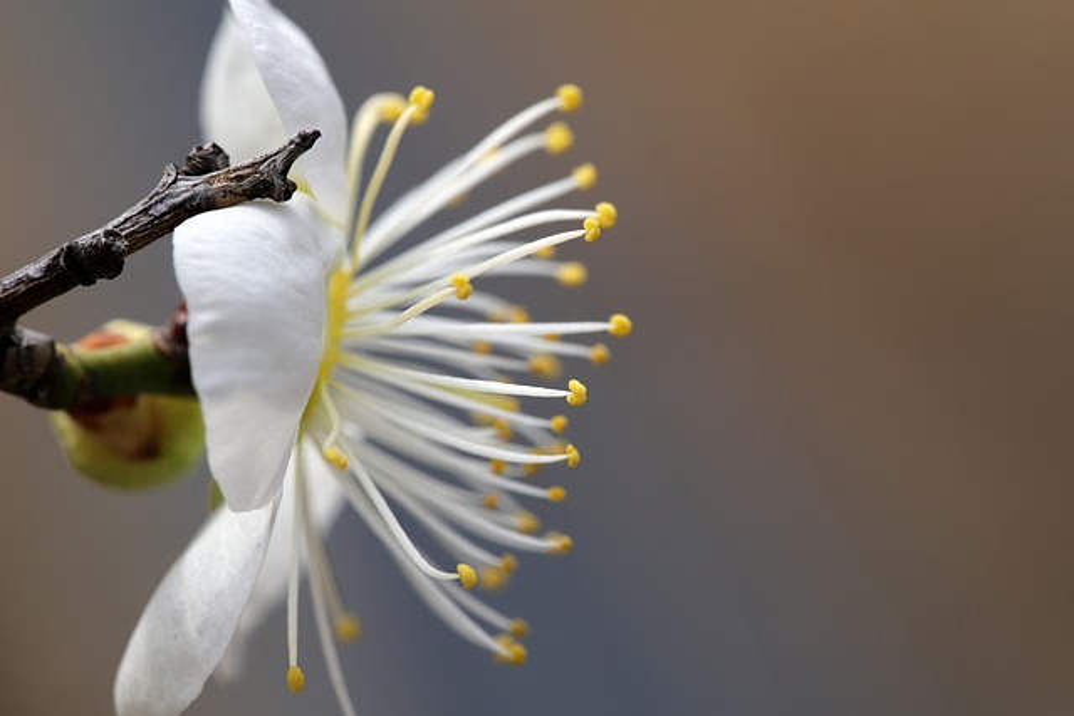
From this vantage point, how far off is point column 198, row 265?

0.055 m

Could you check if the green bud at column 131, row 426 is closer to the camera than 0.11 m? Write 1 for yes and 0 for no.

1

